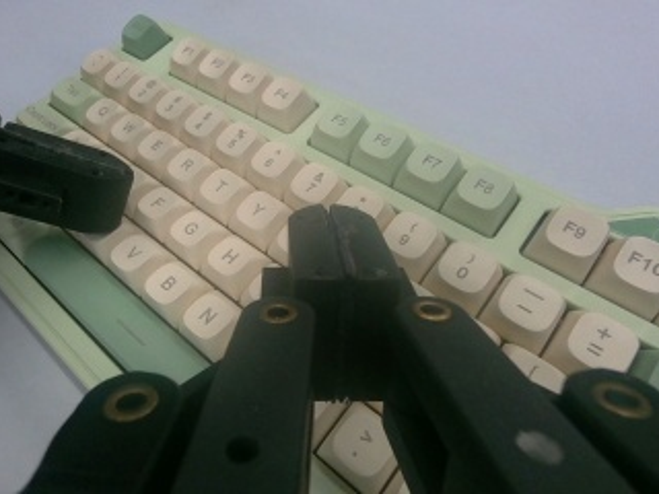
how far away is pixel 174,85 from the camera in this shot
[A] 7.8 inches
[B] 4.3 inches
A

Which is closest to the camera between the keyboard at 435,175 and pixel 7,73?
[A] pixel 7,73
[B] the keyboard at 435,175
B

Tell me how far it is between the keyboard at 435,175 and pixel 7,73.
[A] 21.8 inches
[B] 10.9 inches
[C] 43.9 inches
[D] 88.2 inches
B

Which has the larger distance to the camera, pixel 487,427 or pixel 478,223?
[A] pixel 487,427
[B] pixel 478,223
B

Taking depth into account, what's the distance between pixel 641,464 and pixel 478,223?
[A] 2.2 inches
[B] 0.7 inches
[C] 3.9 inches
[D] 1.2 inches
C

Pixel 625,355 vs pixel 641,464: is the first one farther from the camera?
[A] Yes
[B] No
A

